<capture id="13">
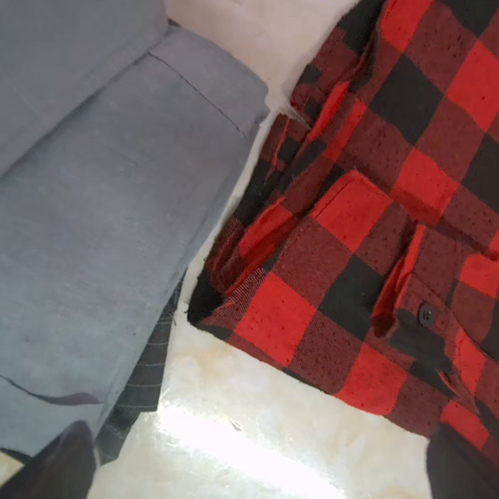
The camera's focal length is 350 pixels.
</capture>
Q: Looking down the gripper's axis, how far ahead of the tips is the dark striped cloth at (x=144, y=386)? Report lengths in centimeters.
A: Approx. 8.1 centimetres
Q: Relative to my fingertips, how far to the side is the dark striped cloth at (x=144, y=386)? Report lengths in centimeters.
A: Left: 6.2 centimetres
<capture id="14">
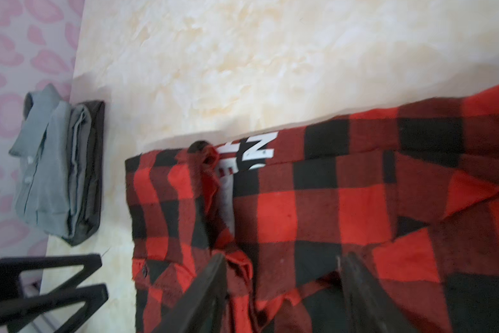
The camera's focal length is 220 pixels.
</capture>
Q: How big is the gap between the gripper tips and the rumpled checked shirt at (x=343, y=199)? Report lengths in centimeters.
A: Approx. 8.6 centimetres
